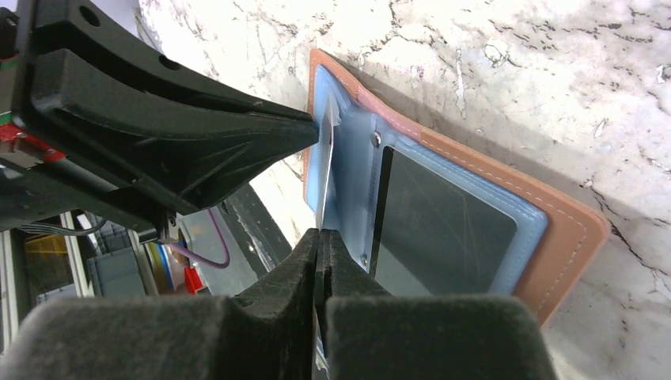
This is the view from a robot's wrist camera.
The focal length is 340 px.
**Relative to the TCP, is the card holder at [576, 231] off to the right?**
yes

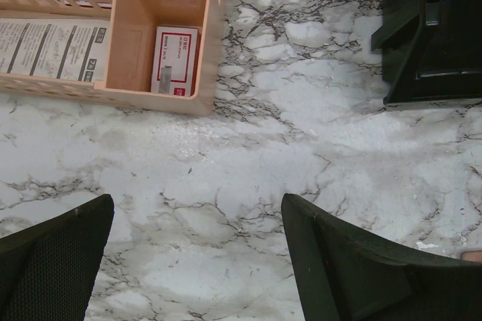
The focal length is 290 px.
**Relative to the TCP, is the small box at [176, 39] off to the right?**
no

